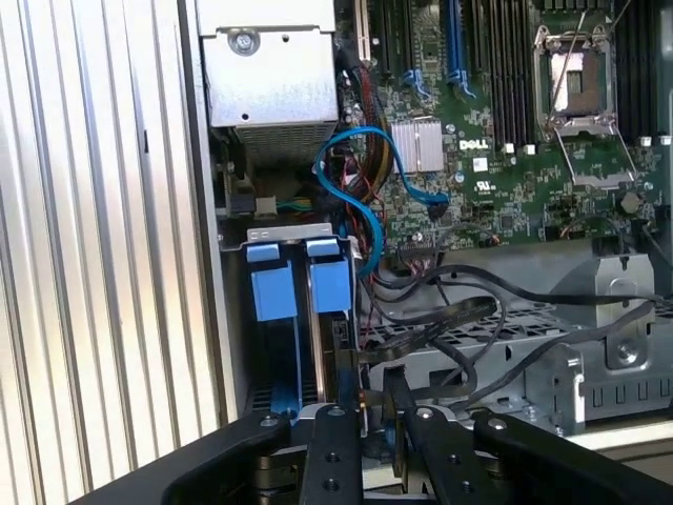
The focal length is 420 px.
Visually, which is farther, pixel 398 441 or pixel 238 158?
pixel 238 158

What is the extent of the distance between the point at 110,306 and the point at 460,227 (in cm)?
30.9

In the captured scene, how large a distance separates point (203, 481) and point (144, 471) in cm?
1.2

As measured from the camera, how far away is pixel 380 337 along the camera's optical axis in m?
0.341

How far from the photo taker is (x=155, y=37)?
13.52 inches

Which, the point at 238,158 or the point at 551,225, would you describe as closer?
the point at 238,158

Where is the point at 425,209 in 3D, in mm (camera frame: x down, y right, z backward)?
(-42, 79, -366)

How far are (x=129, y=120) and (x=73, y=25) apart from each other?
86 mm

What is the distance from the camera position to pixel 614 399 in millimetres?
313

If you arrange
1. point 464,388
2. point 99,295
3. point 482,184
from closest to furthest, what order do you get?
1. point 464,388
2. point 99,295
3. point 482,184

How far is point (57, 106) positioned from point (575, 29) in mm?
452

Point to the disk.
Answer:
[327,363]

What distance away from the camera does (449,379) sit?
11.46 inches

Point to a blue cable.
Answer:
(368, 215)

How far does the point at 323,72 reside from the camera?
205 millimetres

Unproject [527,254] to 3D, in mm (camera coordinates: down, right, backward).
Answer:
(-4, 183, -397)

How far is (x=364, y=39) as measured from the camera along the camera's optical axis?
1.110 ft

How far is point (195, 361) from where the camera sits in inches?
14.20

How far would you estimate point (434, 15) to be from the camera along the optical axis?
35.4 cm
